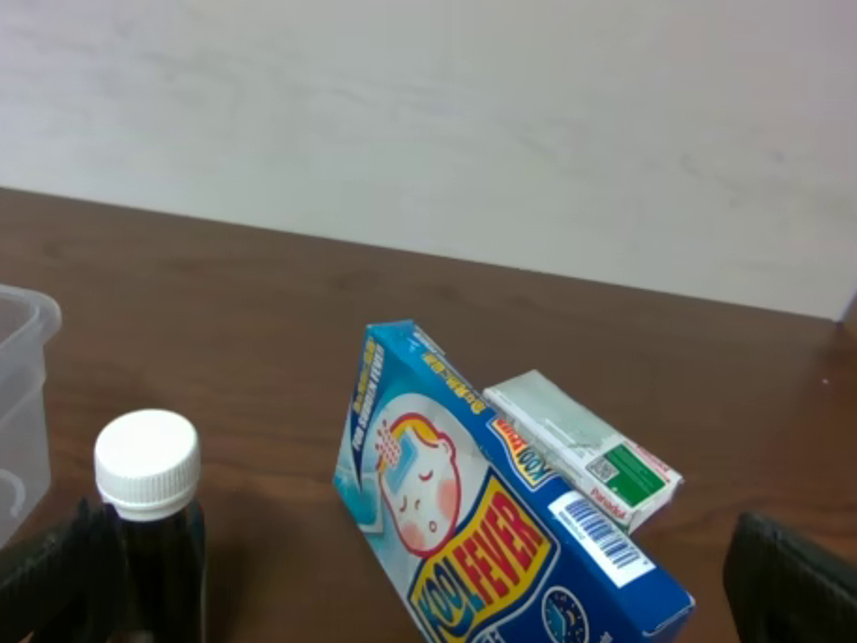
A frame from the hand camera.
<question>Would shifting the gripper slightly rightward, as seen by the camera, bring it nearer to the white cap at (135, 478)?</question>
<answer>No.</answer>
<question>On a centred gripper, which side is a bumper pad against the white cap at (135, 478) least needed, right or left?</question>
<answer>Right.</answer>
